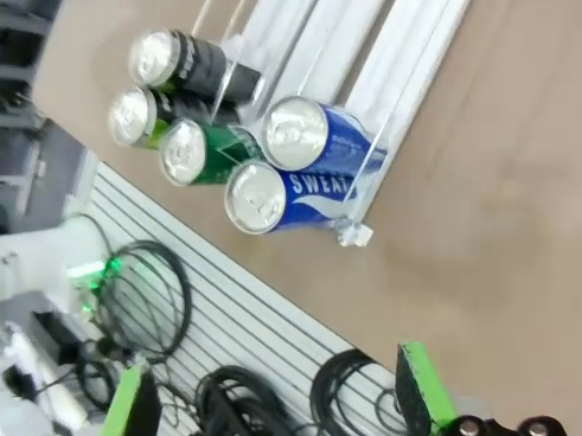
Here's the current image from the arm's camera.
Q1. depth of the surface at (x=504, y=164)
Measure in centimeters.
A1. About 34.3cm.

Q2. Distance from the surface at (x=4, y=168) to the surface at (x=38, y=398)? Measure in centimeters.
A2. Just about 232.2cm.

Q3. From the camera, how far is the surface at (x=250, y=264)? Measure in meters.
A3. Its depth is about 0.478m.

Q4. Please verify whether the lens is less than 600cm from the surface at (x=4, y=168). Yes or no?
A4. yes

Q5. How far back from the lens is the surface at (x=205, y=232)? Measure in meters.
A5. 0.507m or so.

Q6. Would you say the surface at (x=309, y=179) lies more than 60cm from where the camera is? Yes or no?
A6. no

